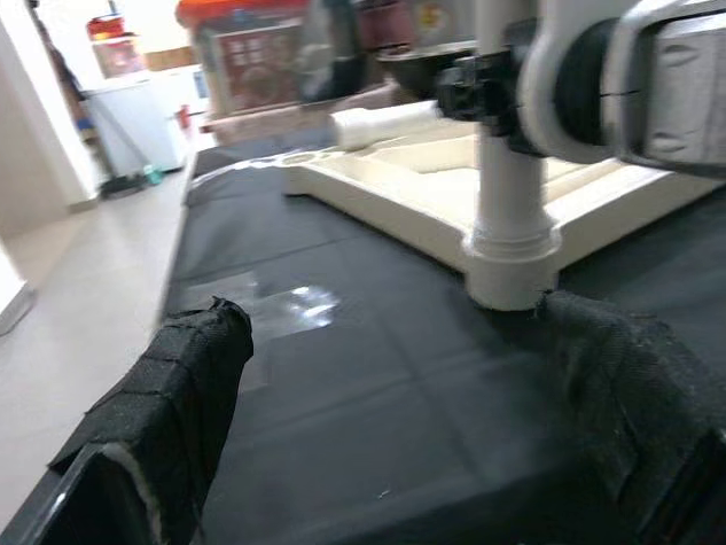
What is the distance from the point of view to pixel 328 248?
15.36 inches

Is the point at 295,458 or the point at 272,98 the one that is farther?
the point at 272,98

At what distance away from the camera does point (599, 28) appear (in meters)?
0.168

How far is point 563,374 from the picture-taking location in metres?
0.094

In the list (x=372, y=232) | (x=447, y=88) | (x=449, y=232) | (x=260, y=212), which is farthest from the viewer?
(x=260, y=212)

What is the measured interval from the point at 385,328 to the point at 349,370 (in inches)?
1.55

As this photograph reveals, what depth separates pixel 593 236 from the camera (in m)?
0.306

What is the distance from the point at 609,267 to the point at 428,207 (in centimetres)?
12.9

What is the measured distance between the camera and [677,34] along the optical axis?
0.444ft

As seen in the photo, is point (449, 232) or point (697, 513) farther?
point (449, 232)

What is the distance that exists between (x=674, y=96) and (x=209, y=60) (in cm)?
115.3

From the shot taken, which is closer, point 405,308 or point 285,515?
point 285,515

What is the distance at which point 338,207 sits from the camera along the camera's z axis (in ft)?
1.497

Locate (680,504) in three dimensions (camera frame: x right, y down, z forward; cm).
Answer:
(4.3, 3.2, 6.3)

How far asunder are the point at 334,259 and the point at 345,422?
0.170 metres

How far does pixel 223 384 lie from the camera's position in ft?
0.280

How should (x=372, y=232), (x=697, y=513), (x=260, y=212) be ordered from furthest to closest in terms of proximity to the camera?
1. (x=260, y=212)
2. (x=372, y=232)
3. (x=697, y=513)

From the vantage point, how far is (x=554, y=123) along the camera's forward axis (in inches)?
7.28

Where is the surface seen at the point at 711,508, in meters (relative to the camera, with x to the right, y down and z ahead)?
(0.046, 0.031, 0.061)

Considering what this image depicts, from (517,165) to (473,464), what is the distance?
147mm

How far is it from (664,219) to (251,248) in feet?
1.082

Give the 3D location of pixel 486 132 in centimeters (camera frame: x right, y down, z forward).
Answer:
(6.3, -7.1, 23.8)

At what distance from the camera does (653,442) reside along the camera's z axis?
0.068 metres
